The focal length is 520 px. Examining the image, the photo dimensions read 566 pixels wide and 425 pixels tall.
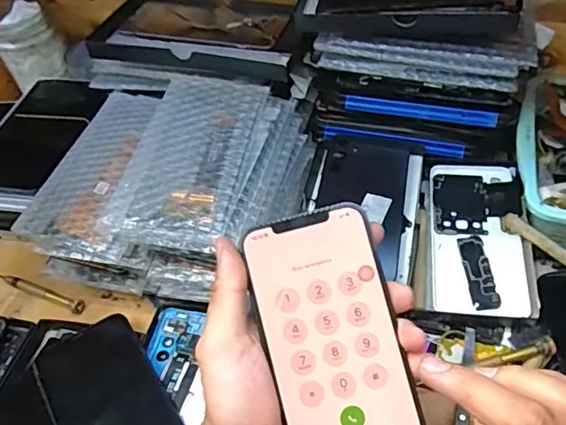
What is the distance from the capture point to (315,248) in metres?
0.300

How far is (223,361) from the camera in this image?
0.890 feet

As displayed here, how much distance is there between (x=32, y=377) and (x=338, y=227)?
0.903 ft

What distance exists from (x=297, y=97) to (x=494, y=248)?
245 mm

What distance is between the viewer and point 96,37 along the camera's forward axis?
0.508 meters

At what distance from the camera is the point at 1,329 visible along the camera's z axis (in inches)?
17.31

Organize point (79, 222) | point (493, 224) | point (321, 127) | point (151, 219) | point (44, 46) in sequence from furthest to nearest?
point (44, 46) → point (321, 127) → point (493, 224) → point (79, 222) → point (151, 219)

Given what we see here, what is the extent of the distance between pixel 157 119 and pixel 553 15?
1.196 ft

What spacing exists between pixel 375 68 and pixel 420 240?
0.157 metres

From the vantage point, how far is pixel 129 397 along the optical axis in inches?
14.94

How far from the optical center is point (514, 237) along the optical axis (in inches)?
17.39

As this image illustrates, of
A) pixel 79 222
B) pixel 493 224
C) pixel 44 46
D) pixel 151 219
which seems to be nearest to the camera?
pixel 151 219

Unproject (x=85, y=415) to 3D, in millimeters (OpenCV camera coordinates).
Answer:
(-141, 146, 371)

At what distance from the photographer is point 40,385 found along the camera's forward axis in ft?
1.297

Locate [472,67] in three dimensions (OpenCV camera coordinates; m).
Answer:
(0.157, -0.119, 0.424)

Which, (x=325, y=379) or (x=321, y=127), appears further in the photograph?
(x=321, y=127)

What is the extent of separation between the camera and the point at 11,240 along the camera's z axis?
52.4cm

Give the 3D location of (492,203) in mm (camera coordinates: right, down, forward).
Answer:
(194, -8, 467)

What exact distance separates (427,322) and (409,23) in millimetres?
238

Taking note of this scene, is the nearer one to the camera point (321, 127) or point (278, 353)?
point (278, 353)

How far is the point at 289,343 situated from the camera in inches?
11.40

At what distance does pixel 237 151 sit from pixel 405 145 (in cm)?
17.5

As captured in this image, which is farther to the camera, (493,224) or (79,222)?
(493,224)
